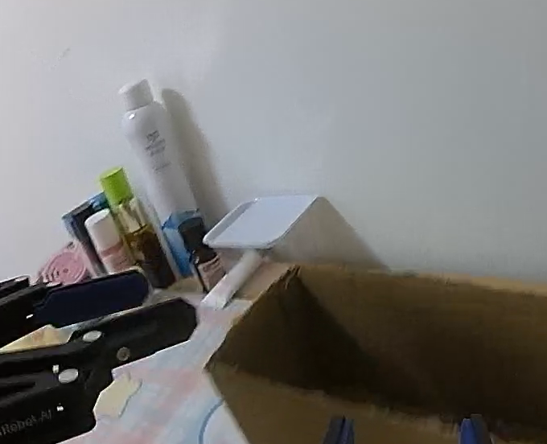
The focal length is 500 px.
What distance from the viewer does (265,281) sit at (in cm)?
54.1

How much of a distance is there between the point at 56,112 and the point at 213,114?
0.311m

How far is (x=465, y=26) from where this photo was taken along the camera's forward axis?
14.00 inches

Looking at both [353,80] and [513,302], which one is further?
[353,80]

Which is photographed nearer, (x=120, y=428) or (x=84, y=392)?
(x=84, y=392)

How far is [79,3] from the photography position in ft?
1.874

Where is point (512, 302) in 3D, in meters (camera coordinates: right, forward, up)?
(0.119, 0.226, -0.039)

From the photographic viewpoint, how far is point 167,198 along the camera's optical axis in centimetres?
56.8

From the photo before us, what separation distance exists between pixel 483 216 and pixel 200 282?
30.9cm

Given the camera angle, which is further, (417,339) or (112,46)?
(112,46)

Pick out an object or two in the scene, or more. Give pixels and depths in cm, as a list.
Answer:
- cardboard box (407, 397): 30.5 cm

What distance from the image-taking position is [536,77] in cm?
34.1

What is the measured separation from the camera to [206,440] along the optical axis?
1.162ft

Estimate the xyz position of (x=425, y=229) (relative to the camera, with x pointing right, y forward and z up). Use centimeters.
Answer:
(14.5, 46.2, -0.6)

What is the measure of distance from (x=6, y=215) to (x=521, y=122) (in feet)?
2.958

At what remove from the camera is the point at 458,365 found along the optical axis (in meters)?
0.268

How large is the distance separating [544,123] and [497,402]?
229mm

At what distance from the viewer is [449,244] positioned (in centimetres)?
45.3
